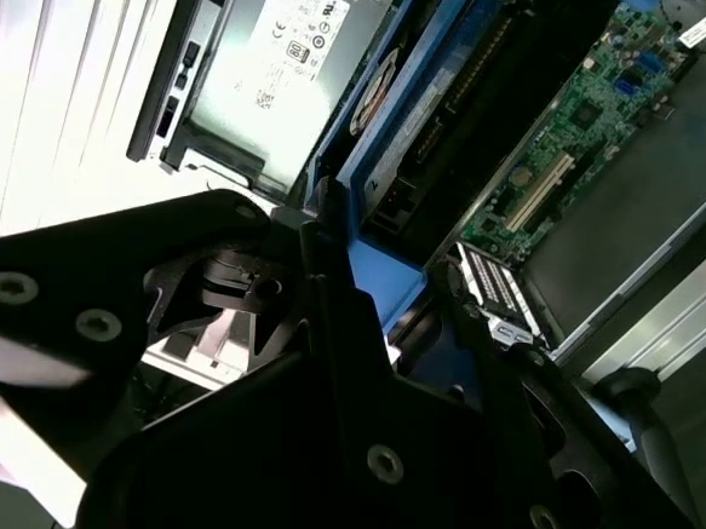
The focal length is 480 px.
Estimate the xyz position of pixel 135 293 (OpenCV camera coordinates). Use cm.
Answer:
(-3.5, 0.5, 7.5)

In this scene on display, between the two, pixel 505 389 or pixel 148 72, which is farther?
pixel 148 72

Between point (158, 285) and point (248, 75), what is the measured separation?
0.226 meters

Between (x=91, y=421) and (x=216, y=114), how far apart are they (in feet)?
0.844

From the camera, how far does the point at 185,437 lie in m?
0.063

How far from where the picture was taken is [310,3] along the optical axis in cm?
26.0

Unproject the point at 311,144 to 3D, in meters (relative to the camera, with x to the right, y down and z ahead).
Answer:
(-0.026, -0.076, 0.301)

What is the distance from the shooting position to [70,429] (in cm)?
6.3

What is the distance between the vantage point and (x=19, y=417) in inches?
2.42

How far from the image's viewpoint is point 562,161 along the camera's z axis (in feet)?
1.425

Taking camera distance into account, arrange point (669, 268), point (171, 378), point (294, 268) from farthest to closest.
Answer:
point (171, 378) > point (669, 268) > point (294, 268)

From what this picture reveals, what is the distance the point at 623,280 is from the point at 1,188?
587 millimetres

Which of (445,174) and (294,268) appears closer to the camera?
(294,268)

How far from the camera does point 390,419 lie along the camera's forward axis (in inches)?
2.95

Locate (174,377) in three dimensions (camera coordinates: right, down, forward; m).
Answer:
(-0.529, 0.335, 1.404)

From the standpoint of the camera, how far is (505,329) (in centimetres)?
34.9

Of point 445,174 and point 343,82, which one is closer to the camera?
point 445,174

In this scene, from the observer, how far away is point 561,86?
0.396 ft

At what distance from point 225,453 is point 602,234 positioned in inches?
15.91

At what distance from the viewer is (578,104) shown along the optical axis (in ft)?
1.380

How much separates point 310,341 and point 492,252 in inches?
17.03

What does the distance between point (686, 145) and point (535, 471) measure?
384 mm

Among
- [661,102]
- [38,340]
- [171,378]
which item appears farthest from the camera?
[171,378]
